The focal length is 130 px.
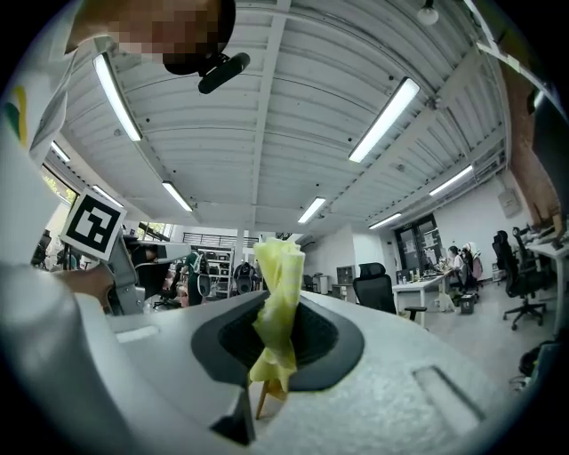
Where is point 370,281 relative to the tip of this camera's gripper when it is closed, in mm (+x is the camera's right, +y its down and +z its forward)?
(955, 555, 1110)

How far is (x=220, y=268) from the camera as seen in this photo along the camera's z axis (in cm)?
351.5

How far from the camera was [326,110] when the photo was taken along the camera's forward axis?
129.3 cm

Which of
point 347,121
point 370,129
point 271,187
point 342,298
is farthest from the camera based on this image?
point 342,298

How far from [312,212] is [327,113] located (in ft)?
6.539

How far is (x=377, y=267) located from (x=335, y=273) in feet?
12.398

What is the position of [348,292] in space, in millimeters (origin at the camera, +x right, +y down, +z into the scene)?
(2053, 2088, 3578)

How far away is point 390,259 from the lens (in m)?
4.234

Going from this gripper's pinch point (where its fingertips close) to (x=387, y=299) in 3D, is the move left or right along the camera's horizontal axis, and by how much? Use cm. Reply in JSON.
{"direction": "right", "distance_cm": 111.8}

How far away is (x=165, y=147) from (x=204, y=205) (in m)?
1.994

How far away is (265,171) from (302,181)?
2.530 ft

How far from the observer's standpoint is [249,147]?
5.998 ft

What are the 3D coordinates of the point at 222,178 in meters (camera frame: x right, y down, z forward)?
(-1.170, -0.923, 2.454)

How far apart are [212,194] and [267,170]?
155.2 cm

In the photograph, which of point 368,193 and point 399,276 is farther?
point 368,193

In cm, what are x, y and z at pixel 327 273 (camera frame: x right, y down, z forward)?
(186.5, 198.2, 510.1)

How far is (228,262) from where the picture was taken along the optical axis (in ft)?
11.763

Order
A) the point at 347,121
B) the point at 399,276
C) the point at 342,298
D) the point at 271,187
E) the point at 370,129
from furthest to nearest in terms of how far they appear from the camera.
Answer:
1. the point at 342,298
2. the point at 271,187
3. the point at 399,276
4. the point at 347,121
5. the point at 370,129

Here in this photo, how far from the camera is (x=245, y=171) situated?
2.324 meters

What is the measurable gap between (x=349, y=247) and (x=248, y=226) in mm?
3539

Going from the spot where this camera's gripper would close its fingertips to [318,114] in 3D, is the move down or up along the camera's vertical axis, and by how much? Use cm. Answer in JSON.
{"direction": "up", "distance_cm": 142.2}

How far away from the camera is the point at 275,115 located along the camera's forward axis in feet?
4.535

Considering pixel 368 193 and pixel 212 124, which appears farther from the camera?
pixel 368 193

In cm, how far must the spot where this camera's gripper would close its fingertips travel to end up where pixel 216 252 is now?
409.2

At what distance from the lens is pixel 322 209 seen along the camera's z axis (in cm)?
371.9

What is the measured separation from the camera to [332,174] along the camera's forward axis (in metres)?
2.380

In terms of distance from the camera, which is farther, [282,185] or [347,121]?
[282,185]
